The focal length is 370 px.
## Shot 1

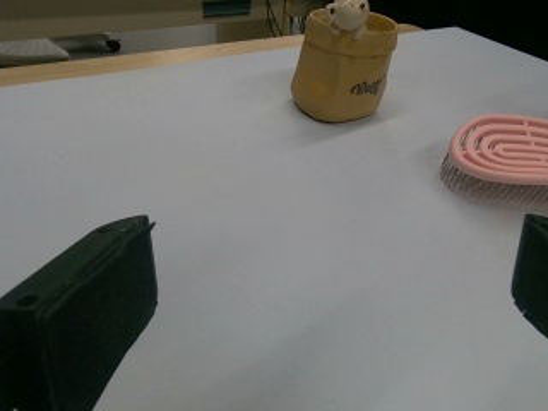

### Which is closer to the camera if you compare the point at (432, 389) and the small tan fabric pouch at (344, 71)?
The point at (432, 389).

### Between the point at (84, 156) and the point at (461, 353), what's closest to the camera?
The point at (461, 353).

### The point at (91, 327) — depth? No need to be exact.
Approximately 67 mm.

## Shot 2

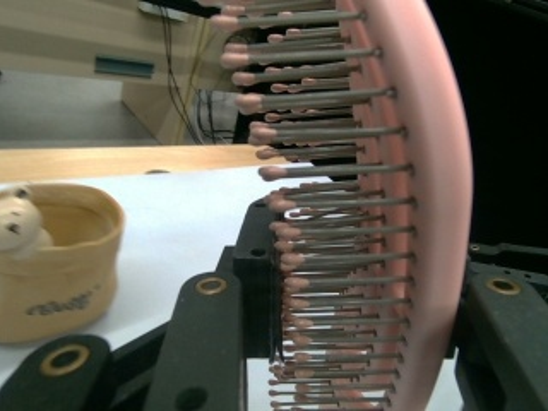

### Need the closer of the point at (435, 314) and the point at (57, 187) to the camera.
The point at (435, 314).

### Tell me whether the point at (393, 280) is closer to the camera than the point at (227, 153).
Yes.

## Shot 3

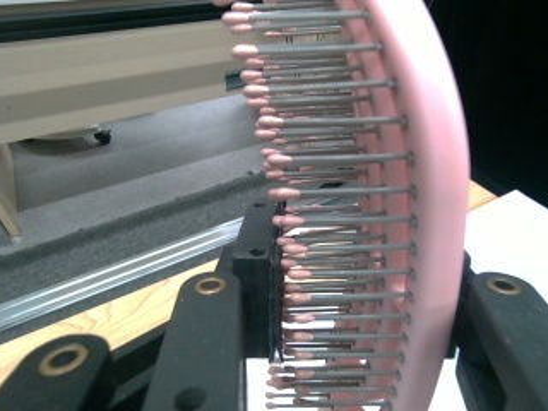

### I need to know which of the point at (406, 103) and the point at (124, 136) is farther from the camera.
The point at (124, 136).

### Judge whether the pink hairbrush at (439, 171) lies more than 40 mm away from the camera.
Yes.

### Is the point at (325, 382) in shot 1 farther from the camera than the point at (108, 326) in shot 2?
No.

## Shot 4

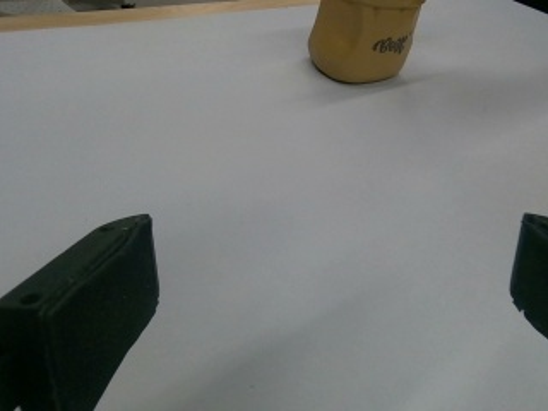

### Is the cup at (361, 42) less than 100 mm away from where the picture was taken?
No.

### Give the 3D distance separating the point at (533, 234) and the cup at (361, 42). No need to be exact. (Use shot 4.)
Approximately 232 mm.

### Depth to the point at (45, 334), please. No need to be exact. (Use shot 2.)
Approximately 240 mm.

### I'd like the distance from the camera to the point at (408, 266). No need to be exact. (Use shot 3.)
Approximately 73 mm.

